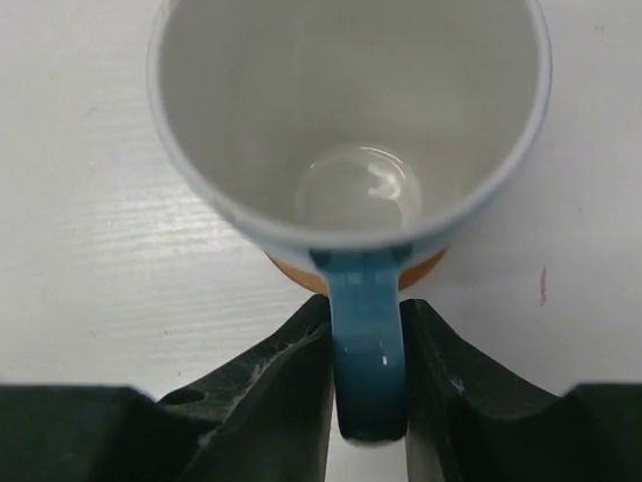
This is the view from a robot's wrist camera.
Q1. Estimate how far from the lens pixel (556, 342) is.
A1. Pixel (556, 342) sits about 7.8 in away.

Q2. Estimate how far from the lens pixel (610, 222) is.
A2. Pixel (610, 222) sits about 7.8 in away.

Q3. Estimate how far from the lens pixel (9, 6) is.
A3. Pixel (9, 6) sits about 9.0 in away.

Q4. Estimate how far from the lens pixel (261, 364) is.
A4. Pixel (261, 364) sits about 3.7 in away.

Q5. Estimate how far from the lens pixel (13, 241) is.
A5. Pixel (13, 241) sits about 8.8 in away.

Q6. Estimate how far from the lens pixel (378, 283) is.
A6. Pixel (378, 283) sits about 4.4 in away.

